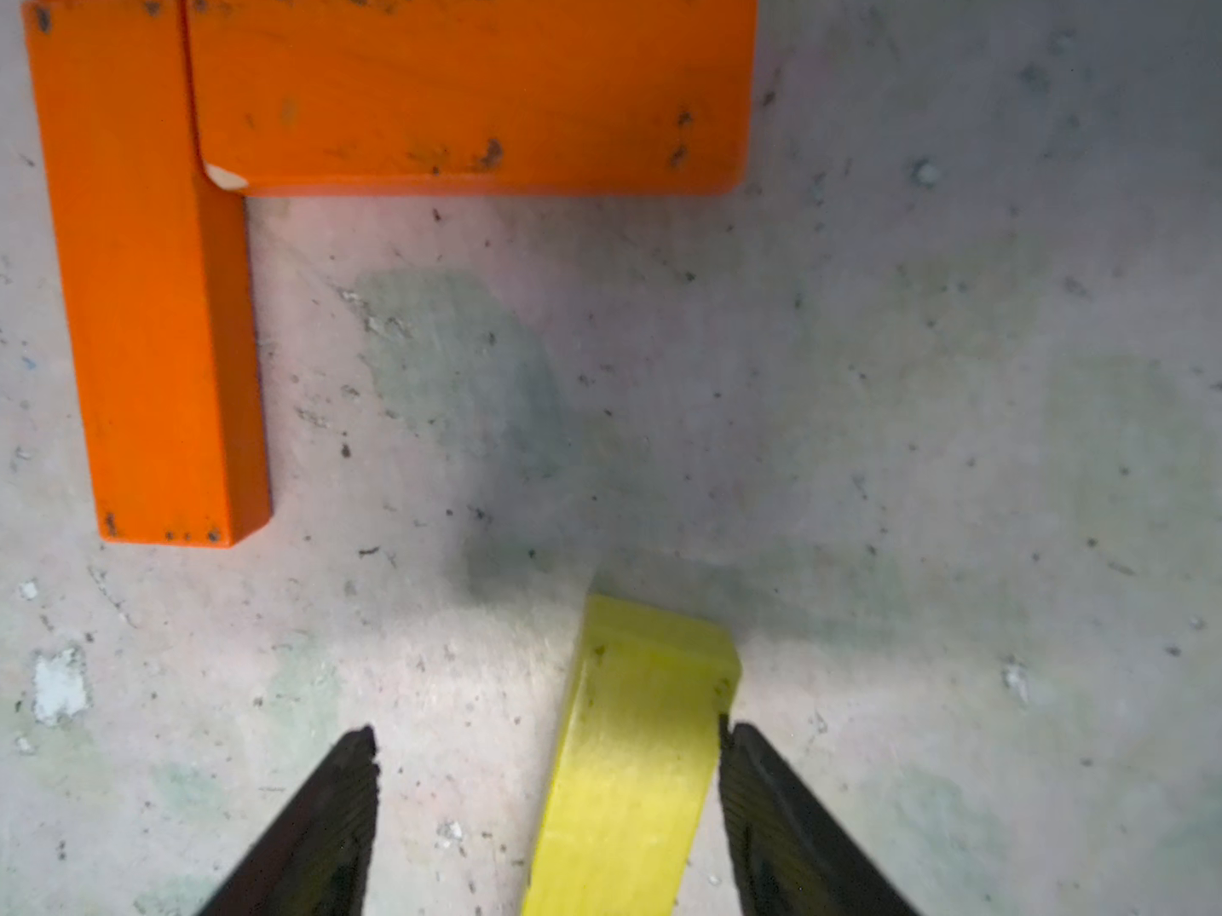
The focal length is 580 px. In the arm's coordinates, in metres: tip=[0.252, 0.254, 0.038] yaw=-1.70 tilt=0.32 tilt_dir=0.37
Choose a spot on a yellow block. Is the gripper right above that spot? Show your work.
Yellow block: pixel (655, 672)
Spot straight below the gripper: (559, 653)
Gap right in the image ≈ 0.018 m
Gap up in the image ≈ 0.007 m, after correcting for the viewing angle (in raw pixels, the point is below the landing spot)
Image right, in the arm's axes = (cos(yaw), sin(yaw)) = (cos(-1.70), sin(-1.70)) = (-0.129, -0.992)
Image up, in the arm's axes = (-sin(yaw), cos(yaw)) = (0.992, -0.129)
Move = gap right × image right + gap up × image up = 0.018 × (-0.129, -0.992) + 0.007 × (0.992, -0.129) = (0.005, -0.019) m
Goal = tip + move = (0.252, 0.254) + (0.005, -0.019) = (0.257, 0.235) m
Length of the move = √(0.005² + (-0.019)²) = 0.01965 m
Lined up (within 0.02 m)? 0.01965 < 0.02, so yes
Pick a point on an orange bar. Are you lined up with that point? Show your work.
Orange bar: pixel (553, 79)
Spot straight below the gripper: (559, 653)
Gap right in the image ≈ -0.002 m
Gap up in the image ≈ 0.101 m
Image right, in the arm's axes = (cos(yaw), sin(yaw)) = (cos(-1.70), sin(-1.70)) = (-0.129, -0.992)
Image up, in the arm's axes = (-sin(yaw), cos(yaw)) = (0.992, -0.129)
Move = gap right × image right + gap up × image up = -0.002 × (-0.129, -0.992) + 0.101 × (0.992, -0.129) = (0.100, -0.011) m
Goal = tip + move = (0.252, 0.254) + (0.100, -0.011) = (0.352, 0.243) m
Length of the move = √(0.100² + (-0.011)²) = 0.101 m
Lined up (within 0.02 m)? 0.101 ≥ 0.02, so no
